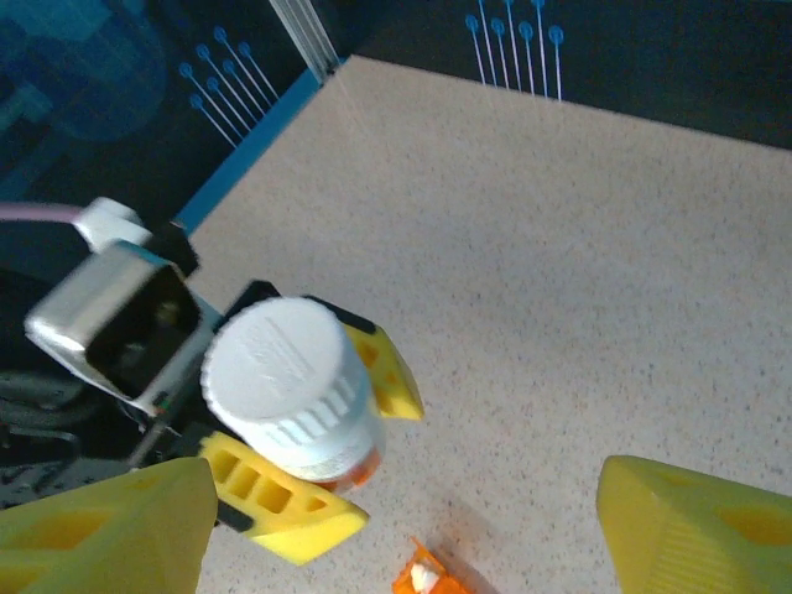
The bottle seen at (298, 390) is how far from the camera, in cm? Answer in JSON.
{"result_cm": 12.6}

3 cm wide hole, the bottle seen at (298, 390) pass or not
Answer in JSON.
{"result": false}

